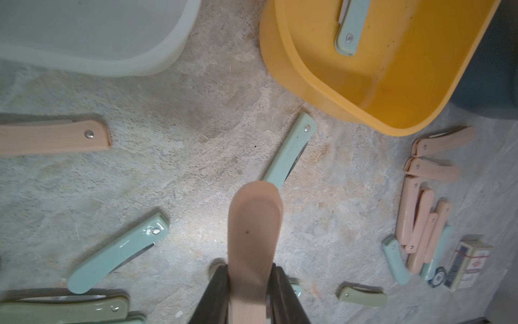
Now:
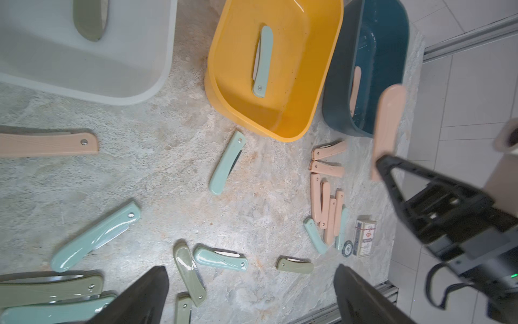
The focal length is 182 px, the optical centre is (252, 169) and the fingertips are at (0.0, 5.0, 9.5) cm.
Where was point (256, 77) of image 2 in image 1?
[344, 19]
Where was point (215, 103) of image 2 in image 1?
[278, 65]
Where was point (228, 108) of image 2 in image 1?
[302, 73]
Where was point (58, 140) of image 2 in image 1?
[57, 132]
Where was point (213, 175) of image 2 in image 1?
[264, 178]
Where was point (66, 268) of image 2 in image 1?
[87, 288]
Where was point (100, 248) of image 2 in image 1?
[123, 266]
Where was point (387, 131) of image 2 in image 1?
out of view
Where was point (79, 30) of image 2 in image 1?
out of view
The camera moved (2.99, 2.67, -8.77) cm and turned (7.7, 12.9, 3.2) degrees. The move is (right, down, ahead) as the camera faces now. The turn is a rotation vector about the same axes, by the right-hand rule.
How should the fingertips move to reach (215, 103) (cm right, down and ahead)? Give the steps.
In image 1: (278, 65)
Lens distortion: small
Without the rotation = (278, 65) rotated by (-7.7, -12.9, -3.2) degrees = (232, 96)
Shift in x = 232 - 215 = 17 px
Pixels from centre = 232 - 252 = -20 px
Depth = (focal length * move right - pixels from centre * move ahead) / shift = (182 * 2.99 - (-20) * (-8.77)) / 17 = (544.18 - 175.4) / 17 = 368.78 / 17 = 21.7 cm
Right of the camera ≈ -4.5 cm
Down from the camera ≈ -7.4 cm
Offset = (right, down, depth) - fingertips = (-4.5, -7.4, 21.7) - (0.0, 5.0, 9.5) = (-4.5, -12.4, 12.2) cm
Between the fingers? no
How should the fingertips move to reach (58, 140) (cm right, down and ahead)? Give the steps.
In image 1: (57, 132)
Lens distortion: small
Without the rotation = (57, 132) rotated by (-7.7, -12.9, -3.2) degrees = (-58, 164)
Shift in x = -58 - 58 = -116 px
Pixels from centre = -58 - 252 = -310 px
Depth = (focal length * move right - pixels from centre * move ahead) / shift = (182 * 2.99 - (-310) * (-8.77)) / (-116) = (544.18 - 2718.7) / (-116) = -2174.52 / (-116) = 18.7 cm
Right of the camera ≈ -20.0 cm
Down from the camera ≈ -2.8 cm
Offset = (right, down, depth) - fingertips = (-20.0, -2.8, 18.7) - (0.0, 5.0, 9.5) = (-20.0, -7.8, 9.2) cm
Between the fingers? no
